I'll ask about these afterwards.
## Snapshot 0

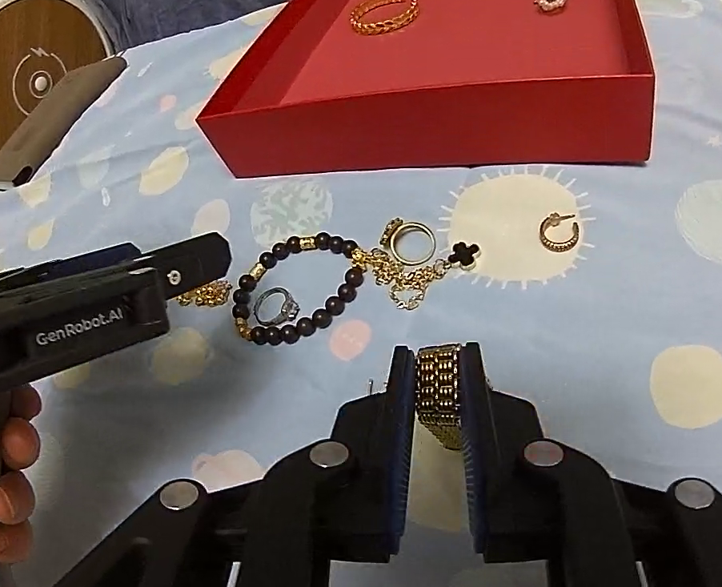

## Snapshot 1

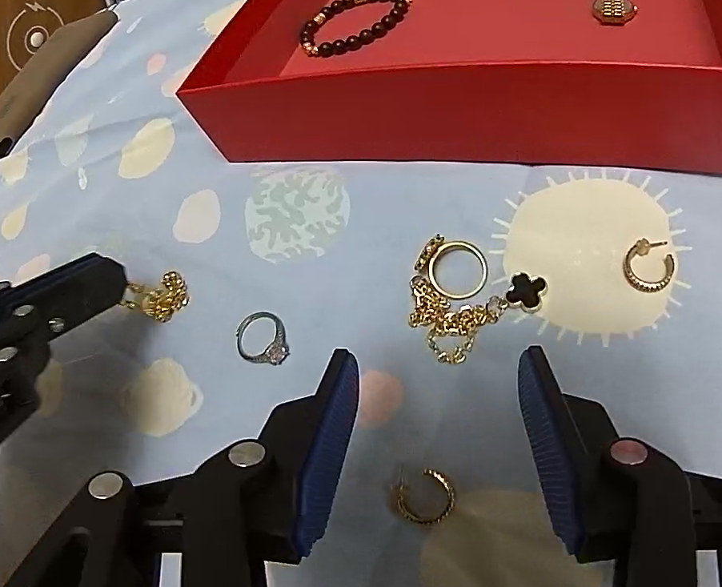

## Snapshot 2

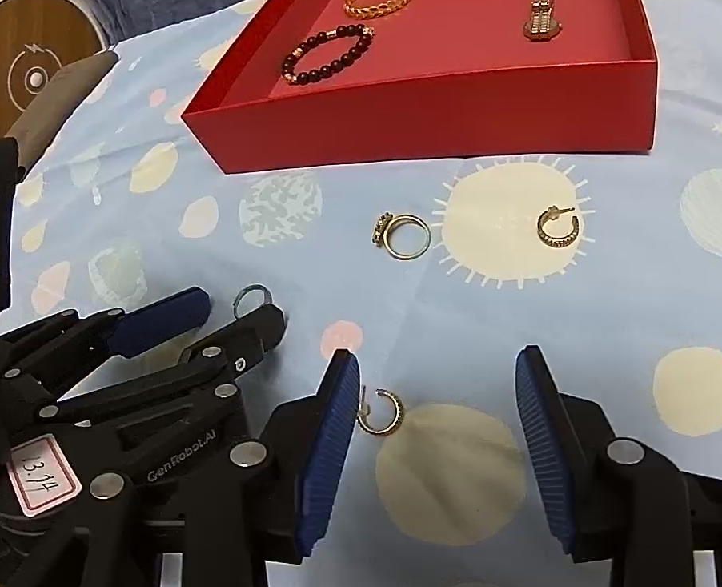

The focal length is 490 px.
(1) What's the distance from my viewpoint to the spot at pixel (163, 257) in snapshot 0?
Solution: 167 millimetres
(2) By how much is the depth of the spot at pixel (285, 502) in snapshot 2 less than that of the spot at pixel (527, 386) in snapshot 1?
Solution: 33 millimetres
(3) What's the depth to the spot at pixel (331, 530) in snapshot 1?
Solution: 143 millimetres
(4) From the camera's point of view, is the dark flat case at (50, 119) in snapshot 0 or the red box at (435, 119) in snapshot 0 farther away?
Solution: the dark flat case
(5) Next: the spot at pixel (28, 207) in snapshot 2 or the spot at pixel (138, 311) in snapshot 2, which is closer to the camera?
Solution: the spot at pixel (138, 311) in snapshot 2
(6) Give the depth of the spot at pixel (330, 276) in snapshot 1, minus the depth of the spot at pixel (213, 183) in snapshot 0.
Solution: -117 millimetres
